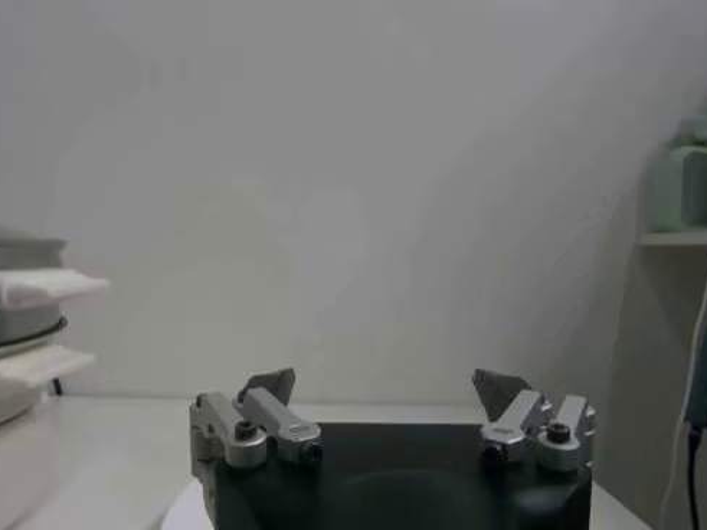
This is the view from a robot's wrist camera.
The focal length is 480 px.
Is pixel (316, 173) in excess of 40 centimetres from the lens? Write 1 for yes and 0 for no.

1

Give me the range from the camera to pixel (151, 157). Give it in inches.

26.5 inches.

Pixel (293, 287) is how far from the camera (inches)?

27.6 inches.

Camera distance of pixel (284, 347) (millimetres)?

705 millimetres.

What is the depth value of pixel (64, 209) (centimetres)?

66.5 centimetres.

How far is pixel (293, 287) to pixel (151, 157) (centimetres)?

26.7 centimetres.

